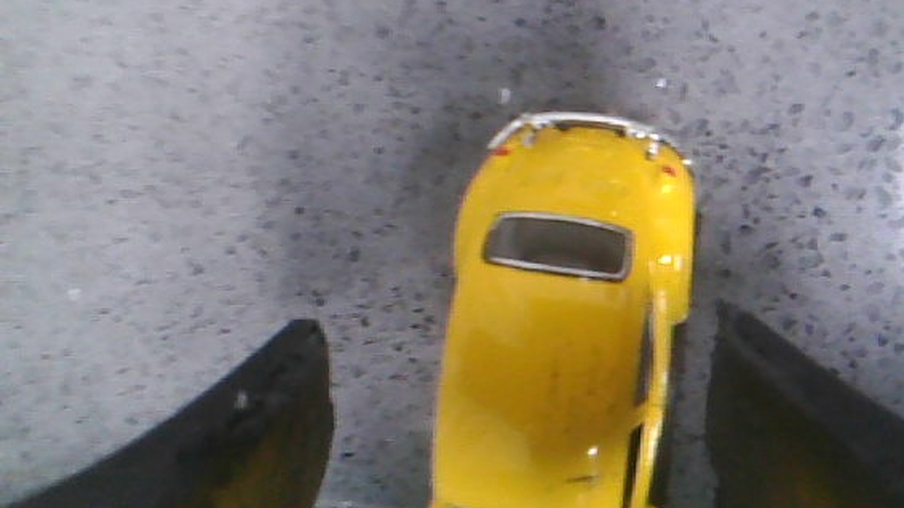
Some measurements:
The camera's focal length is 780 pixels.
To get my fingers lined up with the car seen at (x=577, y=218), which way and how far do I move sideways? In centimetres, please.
right 1.2 centimeters
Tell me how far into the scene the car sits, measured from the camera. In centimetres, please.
13.6 centimeters
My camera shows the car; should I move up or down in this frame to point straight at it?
up
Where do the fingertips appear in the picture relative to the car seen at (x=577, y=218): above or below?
below
